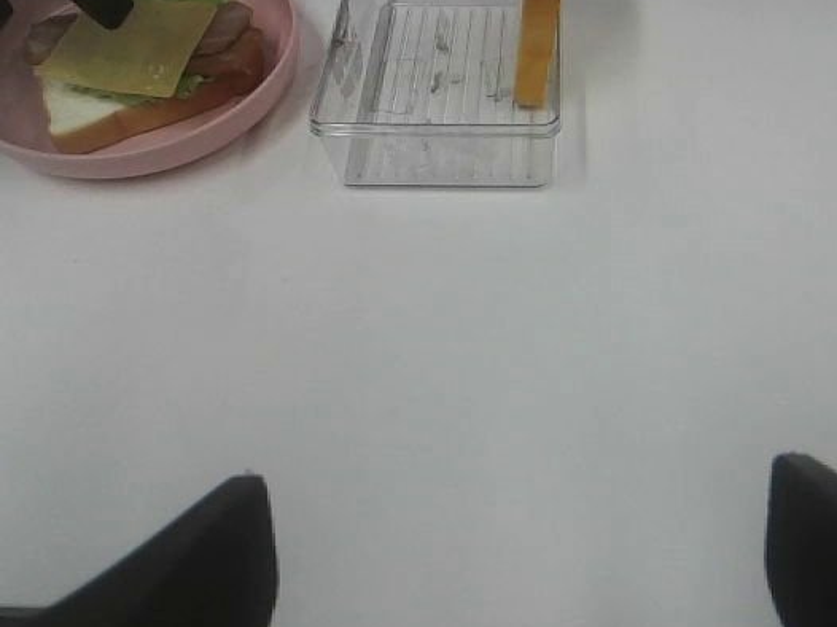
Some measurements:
Input: Tell me the horizontal and vertical moves to align the end effector with the yellow cheese square at pixel 144,56. (Unit: cm)
Output: 20.3 cm left, 4.6 cm up
Input: How far left/right must the TCP travel to sit in line with the plate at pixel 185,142 (cm)?
Output: 17.1 cm left
Input: I'd like to know the vertical offset, gripper frame, from my fingers' line to the sandwich at pixel 185,51. (Unit: cm)
Output: 4.9 cm up
Input: For the next grasp on the sandwich at pixel 185,51, shift left or shift right?
Output: Left
Input: How far must the jaws travel forward to reach the level of the plate (cm)?
Output: 34.7 cm
Input: Would moving the gripper 50 cm in its pointing direction leave it still before the yellow cheese square at pixel 144,56?
Output: No
Input: The sandwich at pixel 185,51 — how far ahead of the fingertips along the approach axis (cm)?
Output: 38.9 cm
